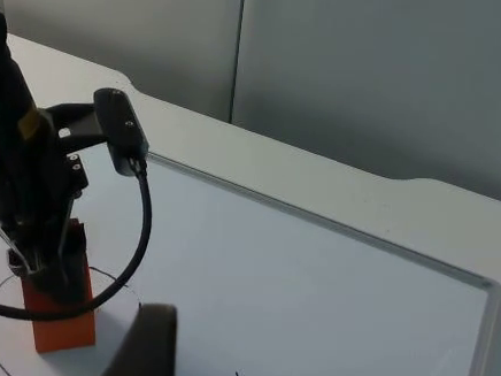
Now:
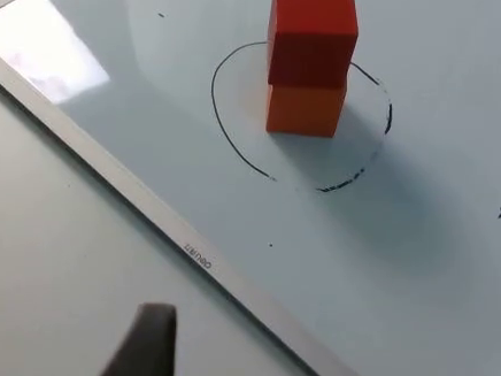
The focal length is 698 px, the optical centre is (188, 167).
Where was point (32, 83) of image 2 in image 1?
out of view
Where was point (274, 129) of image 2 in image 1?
[43, 350]
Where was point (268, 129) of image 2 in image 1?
[38, 351]
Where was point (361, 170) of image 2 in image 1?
hidden
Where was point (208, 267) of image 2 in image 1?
out of view
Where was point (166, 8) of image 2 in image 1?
out of view
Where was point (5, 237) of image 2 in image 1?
out of view
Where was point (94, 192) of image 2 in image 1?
out of view
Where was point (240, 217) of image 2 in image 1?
out of view
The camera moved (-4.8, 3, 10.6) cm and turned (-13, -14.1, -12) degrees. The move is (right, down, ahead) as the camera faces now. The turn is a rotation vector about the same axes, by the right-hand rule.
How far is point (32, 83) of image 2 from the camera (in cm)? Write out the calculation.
Same point in image 1: out of view, so can't triangulate
Depth by eye ≈ 52.9 cm
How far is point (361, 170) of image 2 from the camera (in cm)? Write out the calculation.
Same point in image 1: hidden, so can't triangulate
Depth by eye ≈ 48.3 cm
